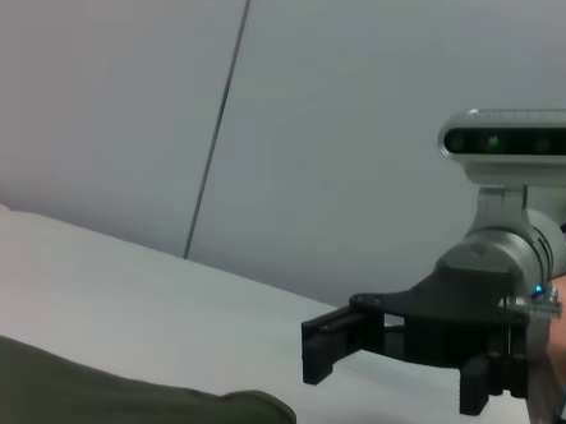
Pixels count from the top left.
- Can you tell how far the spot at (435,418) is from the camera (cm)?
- 59.5 cm
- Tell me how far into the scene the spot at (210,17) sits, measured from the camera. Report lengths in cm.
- 87.8 cm
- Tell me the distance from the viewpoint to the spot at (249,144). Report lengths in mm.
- 885 mm
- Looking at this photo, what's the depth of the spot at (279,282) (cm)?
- 89.3 cm
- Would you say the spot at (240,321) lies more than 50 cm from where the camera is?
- Yes
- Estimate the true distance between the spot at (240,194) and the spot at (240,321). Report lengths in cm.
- 21.9 cm
